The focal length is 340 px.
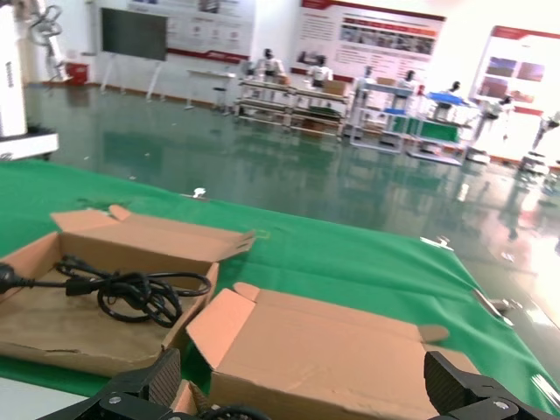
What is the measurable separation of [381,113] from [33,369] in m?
6.642

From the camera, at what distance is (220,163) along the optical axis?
4276 mm

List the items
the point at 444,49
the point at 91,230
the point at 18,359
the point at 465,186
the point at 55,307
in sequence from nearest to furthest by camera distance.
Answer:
the point at 18,359 → the point at 55,307 → the point at 91,230 → the point at 465,186 → the point at 444,49

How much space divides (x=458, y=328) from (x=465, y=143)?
268.03 inches

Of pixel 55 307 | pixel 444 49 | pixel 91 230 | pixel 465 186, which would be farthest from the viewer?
pixel 444 49

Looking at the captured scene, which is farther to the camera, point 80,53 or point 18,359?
point 80,53

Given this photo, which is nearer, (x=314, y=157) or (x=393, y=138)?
(x=314, y=157)

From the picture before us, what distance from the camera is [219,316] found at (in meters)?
0.393

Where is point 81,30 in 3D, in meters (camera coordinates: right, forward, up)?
(-3.711, 6.286, 3.380)

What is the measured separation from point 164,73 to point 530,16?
259.89 inches

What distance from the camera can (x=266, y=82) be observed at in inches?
250.66

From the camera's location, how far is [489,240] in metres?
3.443

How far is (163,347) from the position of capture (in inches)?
12.72

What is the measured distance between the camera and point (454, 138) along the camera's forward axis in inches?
239.95

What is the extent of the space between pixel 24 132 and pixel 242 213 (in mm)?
2740

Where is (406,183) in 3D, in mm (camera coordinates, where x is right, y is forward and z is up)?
(1763, 4846, 410)

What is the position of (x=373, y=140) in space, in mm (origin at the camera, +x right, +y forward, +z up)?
(1745, 6550, 1374)

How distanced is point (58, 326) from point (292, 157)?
4.819m

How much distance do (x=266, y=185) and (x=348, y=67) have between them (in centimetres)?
391.2

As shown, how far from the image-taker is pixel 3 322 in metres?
0.382

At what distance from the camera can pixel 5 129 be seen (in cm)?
247.4

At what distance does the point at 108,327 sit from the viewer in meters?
0.403

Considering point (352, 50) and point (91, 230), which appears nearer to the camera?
point (91, 230)
